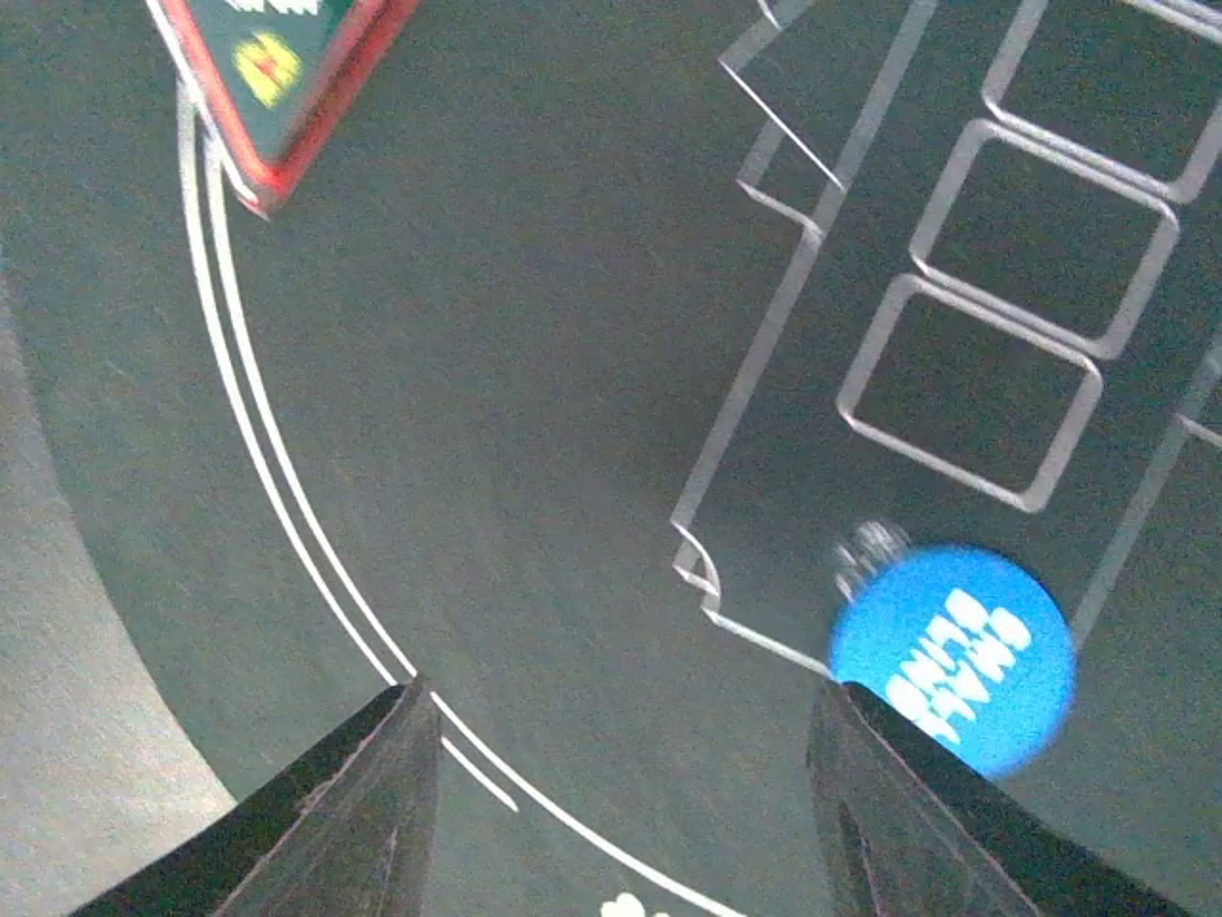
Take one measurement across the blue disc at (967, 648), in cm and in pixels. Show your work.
True size ≈ 4.8 cm
Endpoints: (869, 585), (1066, 713)
Size in pixels = √((1066 − 869)² + (713 − 585)²) = 235 px
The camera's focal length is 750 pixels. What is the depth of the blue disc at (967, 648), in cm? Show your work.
Distance = focal length × true size / size in pixels = 750 × 4.8 / 235 = 15.3 cm
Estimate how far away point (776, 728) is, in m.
0.161
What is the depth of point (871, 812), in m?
0.074
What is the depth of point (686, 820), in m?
0.162
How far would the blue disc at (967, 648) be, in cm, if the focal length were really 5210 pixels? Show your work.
Distance = focal length × true size / size in pixels = 5210 × 4.8 / 235 = 106.4 cm
